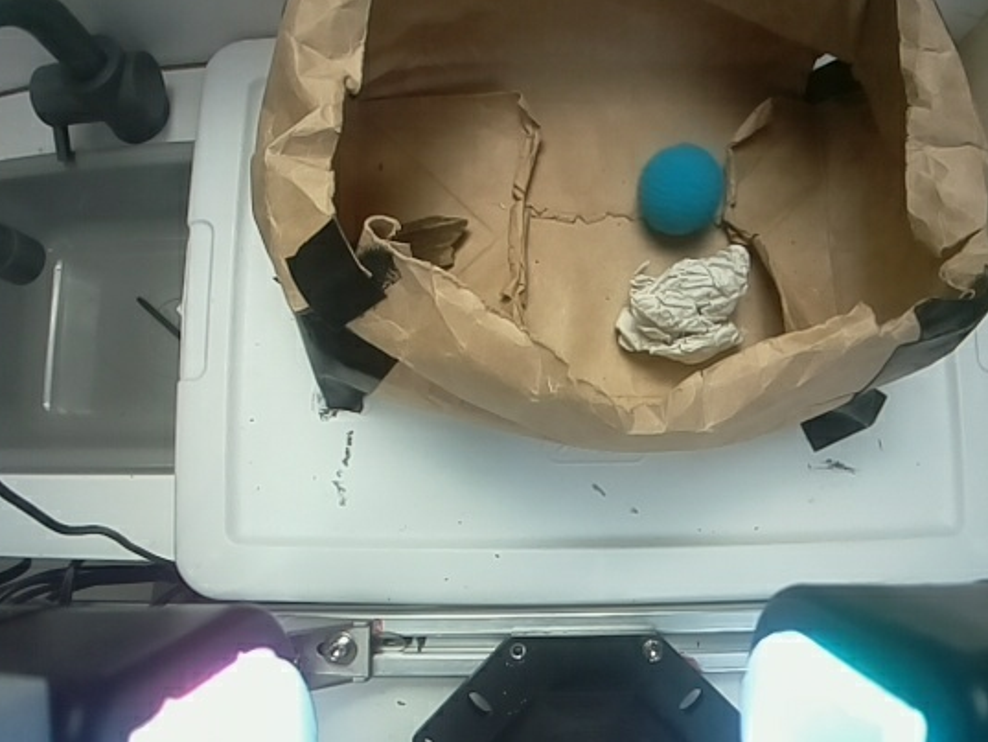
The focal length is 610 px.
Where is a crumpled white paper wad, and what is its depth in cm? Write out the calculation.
Pixel: (685, 304)
Endpoints: (627, 295), (737, 307)
Size in pixels = sqrt((737 - 627)^2 + (307 - 295)^2) = 111 px
Physical size ≈ 4.9 cm
Distance from the camera = focal length * physical size / size in pixels = 610 * 4.9 / 111 = 26.9 cm
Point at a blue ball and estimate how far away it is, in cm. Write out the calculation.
Pixel: (681, 188)
Endpoints: (681, 144), (681, 238)
Size in pixels = 238 - 144 = 94 px
Physical size ≈ 4.2 cm
Distance from the camera = focal length * physical size / size in pixels = 610 * 4.2 / 94 = 27.3 cm
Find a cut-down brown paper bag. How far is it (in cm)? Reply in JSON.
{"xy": [494, 358], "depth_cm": 17.3}
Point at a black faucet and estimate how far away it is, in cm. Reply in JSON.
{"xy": [54, 91], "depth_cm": 29.4}
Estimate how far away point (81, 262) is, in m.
0.322
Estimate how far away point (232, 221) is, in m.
0.303
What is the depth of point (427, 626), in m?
0.280
